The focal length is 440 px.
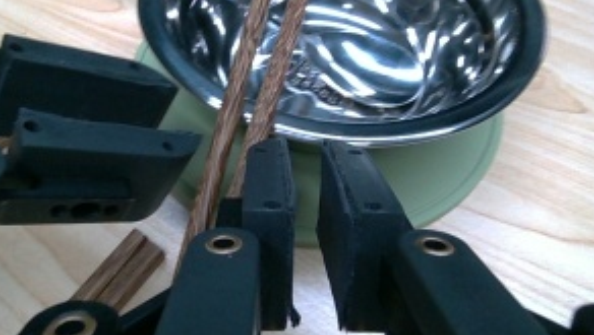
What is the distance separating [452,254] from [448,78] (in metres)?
0.119

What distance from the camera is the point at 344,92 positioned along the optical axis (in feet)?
0.619

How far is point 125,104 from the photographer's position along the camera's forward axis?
4.31 inches

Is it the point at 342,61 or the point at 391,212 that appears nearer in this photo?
the point at 391,212

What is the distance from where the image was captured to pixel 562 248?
0.163 metres

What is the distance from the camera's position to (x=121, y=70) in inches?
4.20

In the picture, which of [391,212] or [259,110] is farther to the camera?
[259,110]

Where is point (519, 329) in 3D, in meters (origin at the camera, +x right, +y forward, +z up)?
(0.026, 0.054, -0.019)

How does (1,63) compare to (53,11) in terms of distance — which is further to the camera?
(53,11)

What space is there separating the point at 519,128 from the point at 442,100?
52 millimetres

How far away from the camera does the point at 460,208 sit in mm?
169

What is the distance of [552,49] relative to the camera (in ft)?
0.726

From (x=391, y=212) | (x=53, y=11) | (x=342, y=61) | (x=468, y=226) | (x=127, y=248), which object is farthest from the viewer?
(x=53, y=11)

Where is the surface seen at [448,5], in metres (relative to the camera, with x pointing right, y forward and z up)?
(0.061, 0.182, 0.066)

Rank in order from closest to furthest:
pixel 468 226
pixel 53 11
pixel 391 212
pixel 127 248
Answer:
1. pixel 391 212
2. pixel 127 248
3. pixel 468 226
4. pixel 53 11

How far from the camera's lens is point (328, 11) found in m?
0.197

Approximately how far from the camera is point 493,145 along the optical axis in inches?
7.15

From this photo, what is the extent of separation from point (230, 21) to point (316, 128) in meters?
0.091

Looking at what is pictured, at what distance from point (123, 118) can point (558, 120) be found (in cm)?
17.8

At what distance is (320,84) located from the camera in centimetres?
19.0

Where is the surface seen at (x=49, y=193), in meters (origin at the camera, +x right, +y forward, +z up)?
(-0.049, 0.084, -0.005)

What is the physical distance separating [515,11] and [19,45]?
0.153m

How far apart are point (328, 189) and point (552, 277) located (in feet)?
0.364
